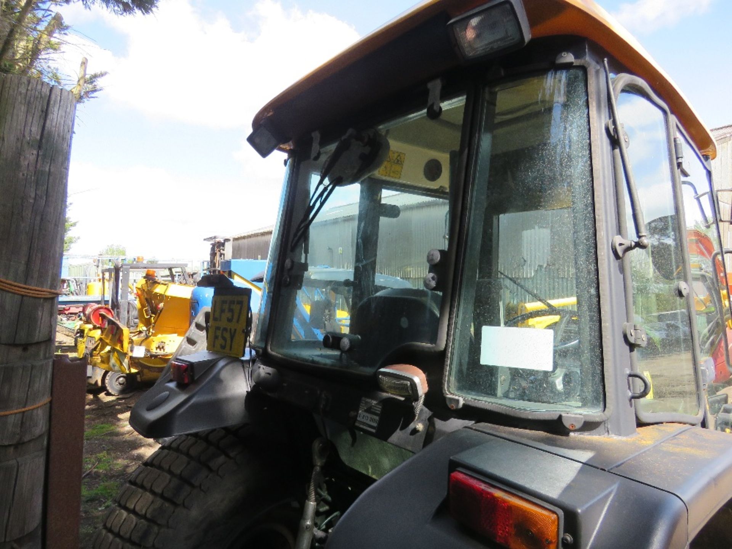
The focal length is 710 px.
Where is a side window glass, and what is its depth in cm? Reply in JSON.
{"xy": [657, 264], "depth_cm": 219.1}
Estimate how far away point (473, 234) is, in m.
2.045
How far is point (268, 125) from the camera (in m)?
2.729
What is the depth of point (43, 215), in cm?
207.4
